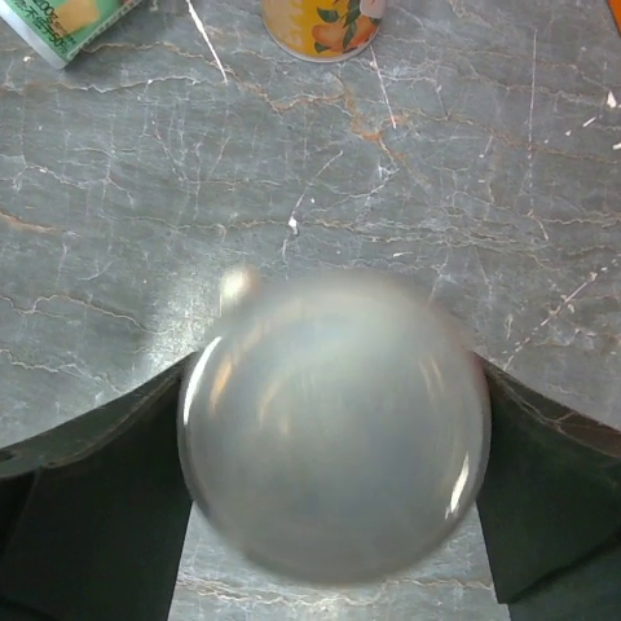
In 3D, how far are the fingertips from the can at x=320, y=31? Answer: 168mm
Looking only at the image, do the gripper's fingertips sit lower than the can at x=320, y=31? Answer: yes
